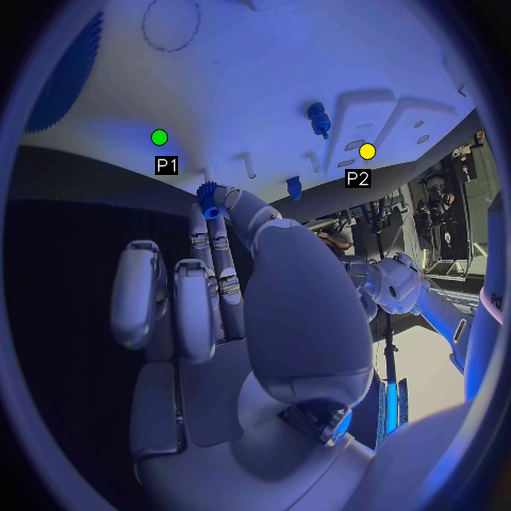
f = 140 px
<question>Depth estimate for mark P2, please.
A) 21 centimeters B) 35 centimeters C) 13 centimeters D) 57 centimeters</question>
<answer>C)</answer>
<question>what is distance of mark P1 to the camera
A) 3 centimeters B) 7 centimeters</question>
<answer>B)</answer>
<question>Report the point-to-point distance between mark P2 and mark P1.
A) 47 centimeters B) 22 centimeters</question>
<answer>B)</answer>
